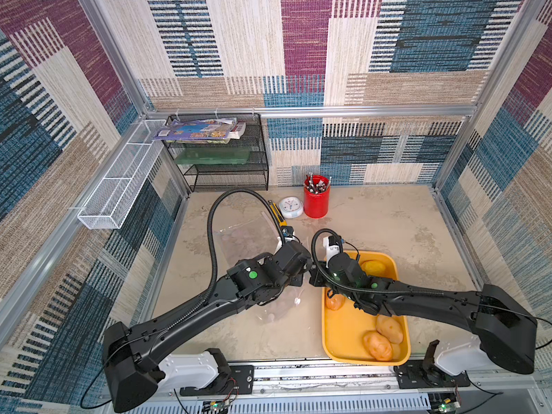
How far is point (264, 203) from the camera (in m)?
0.622
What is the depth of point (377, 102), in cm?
95.7
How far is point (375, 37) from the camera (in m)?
0.785
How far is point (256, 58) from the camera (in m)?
0.821
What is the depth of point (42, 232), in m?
0.578
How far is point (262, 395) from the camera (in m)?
0.729
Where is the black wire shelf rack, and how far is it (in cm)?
(237, 163), 95.6 cm
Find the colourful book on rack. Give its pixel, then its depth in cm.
(210, 130), 83.3 cm
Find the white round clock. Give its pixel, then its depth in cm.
(289, 207), 111.6 cm
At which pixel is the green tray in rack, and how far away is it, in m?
(199, 155), 1.001 m
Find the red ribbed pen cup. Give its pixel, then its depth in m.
(316, 194), 1.011 m
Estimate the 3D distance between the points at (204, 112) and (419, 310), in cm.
89.9
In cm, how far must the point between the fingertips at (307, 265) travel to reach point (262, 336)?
26.4
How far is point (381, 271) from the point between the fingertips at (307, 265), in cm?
27.5
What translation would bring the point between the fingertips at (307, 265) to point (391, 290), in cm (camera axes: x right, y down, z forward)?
18.2, 1.0, -23.3
